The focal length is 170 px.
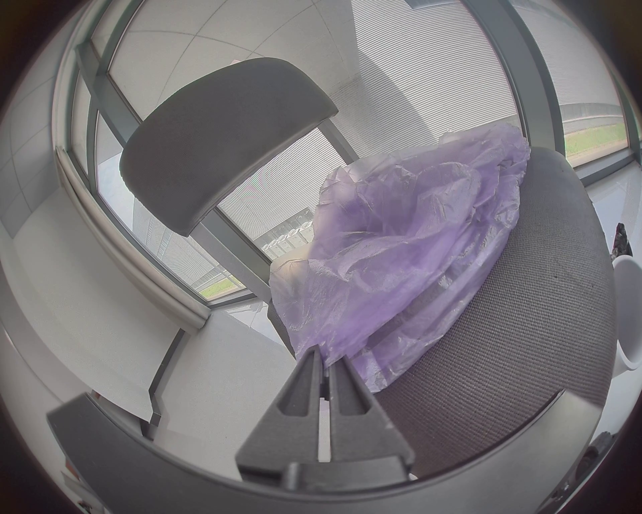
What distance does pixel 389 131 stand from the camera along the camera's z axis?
46.9 centimetres

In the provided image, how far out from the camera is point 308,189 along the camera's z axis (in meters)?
0.692

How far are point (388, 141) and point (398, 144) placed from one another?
0.034 m

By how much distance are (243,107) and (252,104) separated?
0.016 meters

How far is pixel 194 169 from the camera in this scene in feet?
0.587

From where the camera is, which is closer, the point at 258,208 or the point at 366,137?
the point at 366,137

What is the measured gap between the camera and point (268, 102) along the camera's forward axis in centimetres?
21.8

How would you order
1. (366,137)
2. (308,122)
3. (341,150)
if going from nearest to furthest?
(308,122)
(341,150)
(366,137)

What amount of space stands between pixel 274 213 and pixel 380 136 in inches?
21.84

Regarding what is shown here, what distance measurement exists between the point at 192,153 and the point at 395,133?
1.898 feet

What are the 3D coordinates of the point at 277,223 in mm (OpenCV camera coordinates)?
(-216, -168, 830)

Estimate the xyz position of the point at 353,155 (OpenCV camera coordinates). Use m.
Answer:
(0.079, -0.245, 0.376)

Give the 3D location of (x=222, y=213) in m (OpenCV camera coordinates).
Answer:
(-0.532, -0.241, 0.849)

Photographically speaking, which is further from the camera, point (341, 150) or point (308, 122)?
point (341, 150)

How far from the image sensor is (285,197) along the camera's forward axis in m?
0.728

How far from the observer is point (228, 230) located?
2.870 ft

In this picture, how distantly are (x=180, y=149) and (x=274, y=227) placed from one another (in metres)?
0.688

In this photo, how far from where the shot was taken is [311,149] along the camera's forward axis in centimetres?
61.2

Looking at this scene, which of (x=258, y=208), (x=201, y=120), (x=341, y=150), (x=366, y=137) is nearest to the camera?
(x=201, y=120)

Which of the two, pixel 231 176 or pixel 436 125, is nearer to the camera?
pixel 231 176

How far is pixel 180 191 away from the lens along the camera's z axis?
0.573 feet

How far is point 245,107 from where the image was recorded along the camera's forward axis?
20.0 cm

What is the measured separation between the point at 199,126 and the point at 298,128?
15.9cm
